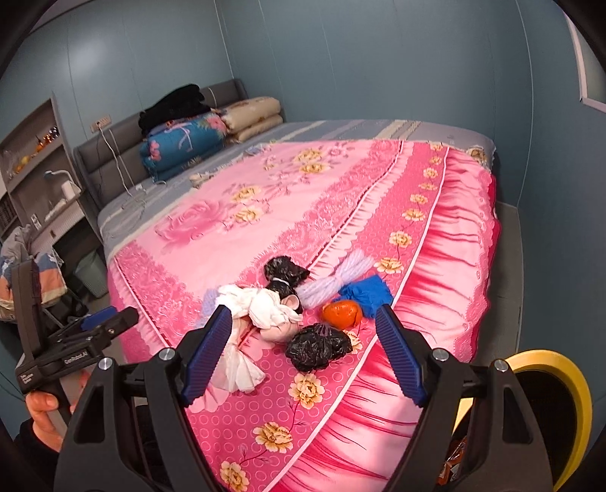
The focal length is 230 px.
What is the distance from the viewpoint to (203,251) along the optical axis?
596 millimetres

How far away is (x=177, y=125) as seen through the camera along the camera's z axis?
1294 mm

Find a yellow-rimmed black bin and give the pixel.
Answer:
[568, 382]

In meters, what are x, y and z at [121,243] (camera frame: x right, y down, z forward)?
(-0.803, -0.008, 0.792)

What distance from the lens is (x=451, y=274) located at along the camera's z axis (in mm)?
363

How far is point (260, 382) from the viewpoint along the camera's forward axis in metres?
0.287

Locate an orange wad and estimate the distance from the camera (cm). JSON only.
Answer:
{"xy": [341, 313], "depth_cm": 33.4}

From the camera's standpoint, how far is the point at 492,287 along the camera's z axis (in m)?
0.782

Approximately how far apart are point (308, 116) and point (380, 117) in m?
0.687

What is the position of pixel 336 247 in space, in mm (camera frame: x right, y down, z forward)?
(67, 4, 496)

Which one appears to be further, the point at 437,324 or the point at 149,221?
the point at 149,221

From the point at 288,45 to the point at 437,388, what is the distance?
7.435 feet

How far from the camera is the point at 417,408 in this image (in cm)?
21.5

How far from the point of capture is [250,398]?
0.269m

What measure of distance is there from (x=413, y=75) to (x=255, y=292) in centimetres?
162.2

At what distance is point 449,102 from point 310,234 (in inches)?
54.56

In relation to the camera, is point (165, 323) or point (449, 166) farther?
point (449, 166)

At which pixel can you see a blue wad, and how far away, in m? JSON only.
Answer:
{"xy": [367, 293], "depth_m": 0.343}

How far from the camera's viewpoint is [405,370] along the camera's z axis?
0.250 feet

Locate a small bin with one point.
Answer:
(91, 273)
